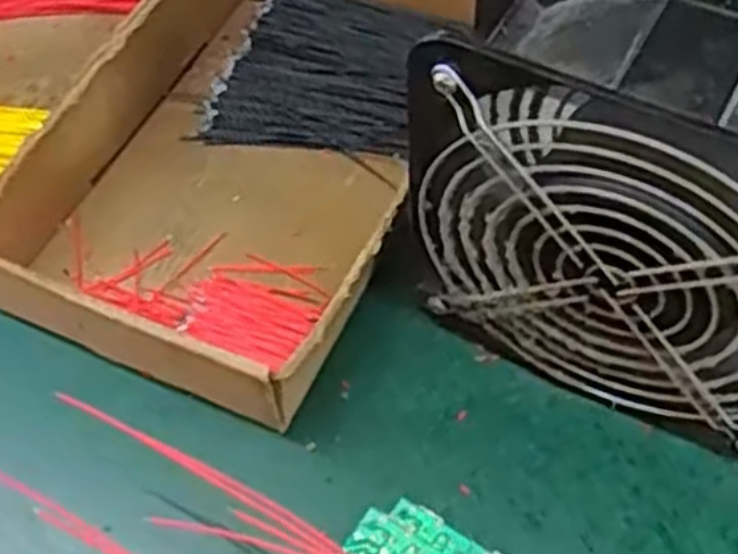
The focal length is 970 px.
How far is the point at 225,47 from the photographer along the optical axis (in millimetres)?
493

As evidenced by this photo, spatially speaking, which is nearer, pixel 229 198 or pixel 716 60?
pixel 716 60

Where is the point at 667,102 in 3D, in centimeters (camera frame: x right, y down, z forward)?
(7.9, -4.6, 25.5)

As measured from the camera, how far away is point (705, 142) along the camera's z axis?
0.255 metres

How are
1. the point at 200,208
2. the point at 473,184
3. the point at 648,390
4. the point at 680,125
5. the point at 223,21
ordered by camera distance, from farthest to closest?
1. the point at 223,21
2. the point at 200,208
3. the point at 648,390
4. the point at 473,184
5. the point at 680,125

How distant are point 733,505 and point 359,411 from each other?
140 millimetres

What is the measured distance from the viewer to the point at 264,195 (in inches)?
17.13

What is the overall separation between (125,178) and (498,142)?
0.714ft

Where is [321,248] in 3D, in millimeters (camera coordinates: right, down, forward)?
(-21, -12, 418)

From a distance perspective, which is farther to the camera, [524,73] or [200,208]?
[200,208]

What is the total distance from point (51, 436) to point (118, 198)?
114 mm

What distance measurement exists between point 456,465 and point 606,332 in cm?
7.7

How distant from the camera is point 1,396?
15.52 inches

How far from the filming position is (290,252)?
1.366ft

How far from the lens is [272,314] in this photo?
15.61 inches

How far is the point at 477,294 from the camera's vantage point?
0.356 metres

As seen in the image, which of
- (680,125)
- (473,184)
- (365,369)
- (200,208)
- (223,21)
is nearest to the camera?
(680,125)

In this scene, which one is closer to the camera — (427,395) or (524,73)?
(524,73)

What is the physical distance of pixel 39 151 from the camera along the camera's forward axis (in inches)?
16.04

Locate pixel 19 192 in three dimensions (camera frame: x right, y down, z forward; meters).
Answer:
(-0.147, -0.035, 0.404)

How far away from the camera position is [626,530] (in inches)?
13.63

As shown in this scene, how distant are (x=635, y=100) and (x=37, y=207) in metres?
0.268

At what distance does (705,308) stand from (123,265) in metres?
0.238
